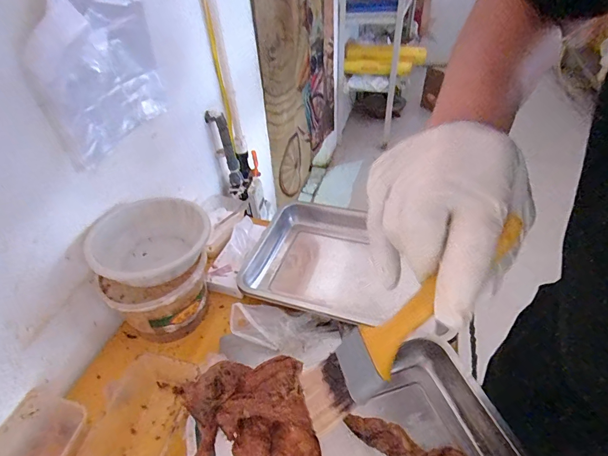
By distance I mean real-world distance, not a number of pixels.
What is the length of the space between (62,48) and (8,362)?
0.44 m

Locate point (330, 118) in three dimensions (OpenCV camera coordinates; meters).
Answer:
(0.158, -0.693, 2.303)

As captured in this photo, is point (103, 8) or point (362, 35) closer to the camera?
point (103, 8)

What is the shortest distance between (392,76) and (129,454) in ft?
7.90

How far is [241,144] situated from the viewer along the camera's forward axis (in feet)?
3.44

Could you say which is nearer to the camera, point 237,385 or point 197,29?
point 237,385

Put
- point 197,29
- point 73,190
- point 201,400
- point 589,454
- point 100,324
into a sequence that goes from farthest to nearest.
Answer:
point 197,29 > point 100,324 > point 73,190 > point 589,454 > point 201,400

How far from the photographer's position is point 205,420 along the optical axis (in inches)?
10.39

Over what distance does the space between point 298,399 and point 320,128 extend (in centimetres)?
205.9

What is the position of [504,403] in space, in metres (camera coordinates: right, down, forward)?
(0.264, 0.234, 0.504)

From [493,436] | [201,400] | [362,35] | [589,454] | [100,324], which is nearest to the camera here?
[201,400]

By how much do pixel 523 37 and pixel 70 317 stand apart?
716 mm

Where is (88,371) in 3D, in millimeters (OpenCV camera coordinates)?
(-377, 250, 598)

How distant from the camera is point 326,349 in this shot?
2.006ft

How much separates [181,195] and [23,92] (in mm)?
425

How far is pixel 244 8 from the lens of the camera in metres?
0.97

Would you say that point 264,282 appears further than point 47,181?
Yes

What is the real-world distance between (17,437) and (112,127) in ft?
1.61

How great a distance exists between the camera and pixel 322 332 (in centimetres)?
62.2

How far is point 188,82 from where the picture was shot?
2.492 feet

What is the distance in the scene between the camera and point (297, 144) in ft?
5.48

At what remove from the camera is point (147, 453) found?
0.50m

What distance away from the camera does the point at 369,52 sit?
2532 millimetres
